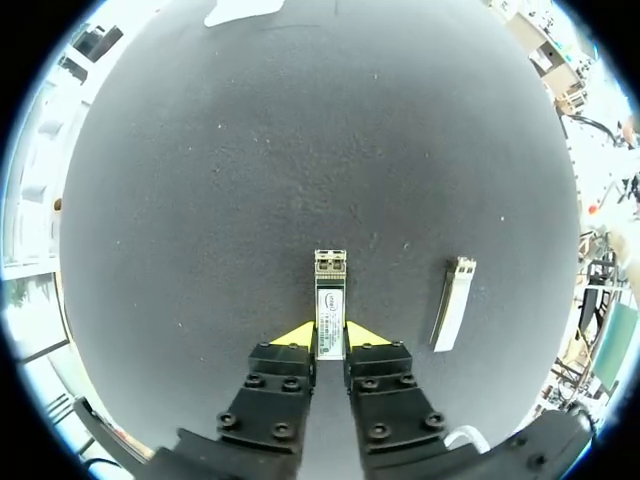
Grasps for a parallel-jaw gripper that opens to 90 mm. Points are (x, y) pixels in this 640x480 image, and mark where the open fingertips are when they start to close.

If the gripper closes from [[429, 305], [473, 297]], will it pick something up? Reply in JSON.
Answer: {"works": true}

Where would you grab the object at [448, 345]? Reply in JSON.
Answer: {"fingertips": [[427, 308], [473, 305]]}

